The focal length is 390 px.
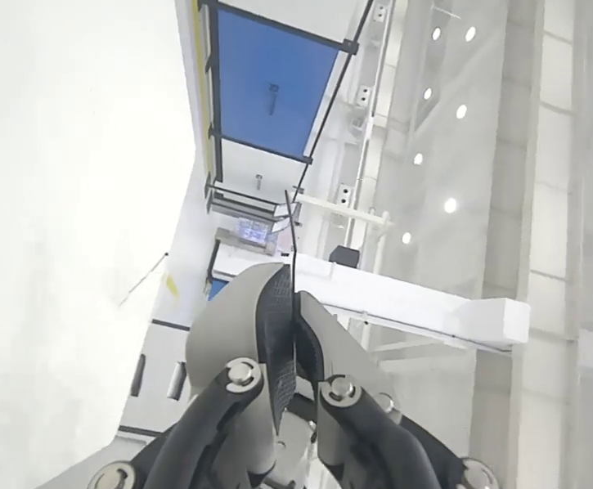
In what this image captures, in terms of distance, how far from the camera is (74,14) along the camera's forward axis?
29.3 cm

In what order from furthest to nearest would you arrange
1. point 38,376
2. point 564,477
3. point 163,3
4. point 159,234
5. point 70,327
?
point 564,477 > point 159,234 > point 163,3 > point 70,327 > point 38,376

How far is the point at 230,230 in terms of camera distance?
4.42 metres

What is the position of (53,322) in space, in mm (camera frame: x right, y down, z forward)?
(-242, 78, 354)

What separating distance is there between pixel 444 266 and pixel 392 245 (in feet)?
4.27

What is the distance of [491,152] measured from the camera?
4.54 metres

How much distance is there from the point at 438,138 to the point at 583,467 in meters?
4.41

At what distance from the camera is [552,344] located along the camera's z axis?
349.2cm

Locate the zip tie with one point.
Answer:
(293, 228)

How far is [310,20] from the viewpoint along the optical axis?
2357mm

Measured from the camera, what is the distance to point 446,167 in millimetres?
5346

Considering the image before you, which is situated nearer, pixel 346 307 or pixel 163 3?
pixel 163 3

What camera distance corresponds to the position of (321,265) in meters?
4.31

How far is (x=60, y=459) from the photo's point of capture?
0.42 metres

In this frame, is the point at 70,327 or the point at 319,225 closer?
the point at 70,327

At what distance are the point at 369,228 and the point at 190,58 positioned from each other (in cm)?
418.1

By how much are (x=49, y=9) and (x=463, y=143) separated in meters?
5.52

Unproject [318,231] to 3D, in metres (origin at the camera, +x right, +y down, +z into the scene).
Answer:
(0.364, -0.179, 6.037)
